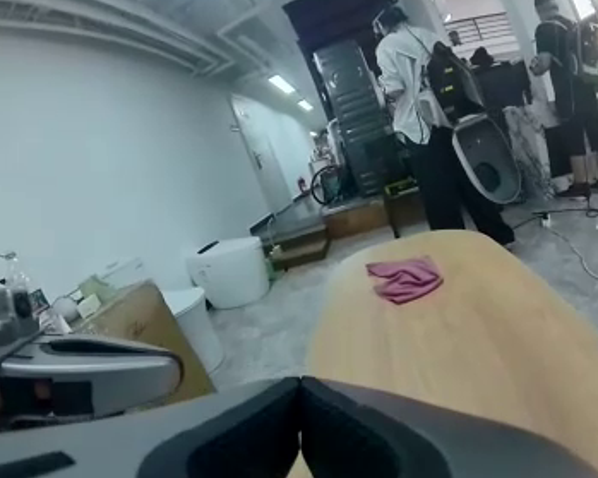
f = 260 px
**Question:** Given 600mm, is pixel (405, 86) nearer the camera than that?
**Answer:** no

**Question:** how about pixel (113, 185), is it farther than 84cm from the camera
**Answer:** yes

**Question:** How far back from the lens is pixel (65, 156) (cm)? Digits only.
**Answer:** 126.7

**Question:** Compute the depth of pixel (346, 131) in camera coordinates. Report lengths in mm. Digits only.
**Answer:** 2609

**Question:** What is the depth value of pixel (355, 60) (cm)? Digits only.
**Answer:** 234.5

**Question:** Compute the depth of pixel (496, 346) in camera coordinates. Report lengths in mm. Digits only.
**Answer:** 317

